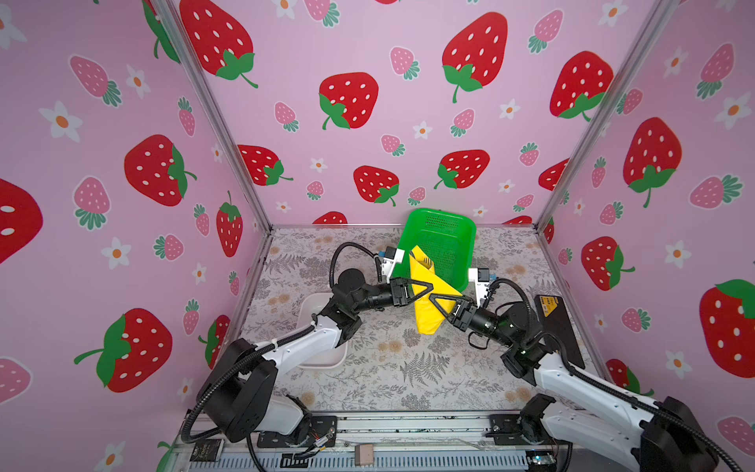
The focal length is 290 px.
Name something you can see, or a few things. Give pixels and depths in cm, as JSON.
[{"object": "small pink block", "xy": [363, 454], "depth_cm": 70.2}]
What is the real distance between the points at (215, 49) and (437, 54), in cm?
60.6
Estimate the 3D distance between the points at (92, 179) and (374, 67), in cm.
70.8
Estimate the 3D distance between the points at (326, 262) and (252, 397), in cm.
72.5
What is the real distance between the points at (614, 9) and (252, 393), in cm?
116.6
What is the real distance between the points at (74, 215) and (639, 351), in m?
1.23
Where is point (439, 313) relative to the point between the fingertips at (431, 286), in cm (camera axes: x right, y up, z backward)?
1.6, -5.8, 3.1
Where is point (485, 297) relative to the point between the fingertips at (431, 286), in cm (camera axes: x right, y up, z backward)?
11.8, -2.0, 3.6
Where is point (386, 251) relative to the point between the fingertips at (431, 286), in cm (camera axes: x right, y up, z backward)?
-10.9, 8.5, -0.6
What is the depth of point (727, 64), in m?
0.58
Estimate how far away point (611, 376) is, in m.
0.89
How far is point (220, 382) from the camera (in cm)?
44.5
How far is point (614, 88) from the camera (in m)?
0.84
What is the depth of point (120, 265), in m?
0.59
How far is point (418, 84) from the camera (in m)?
0.85
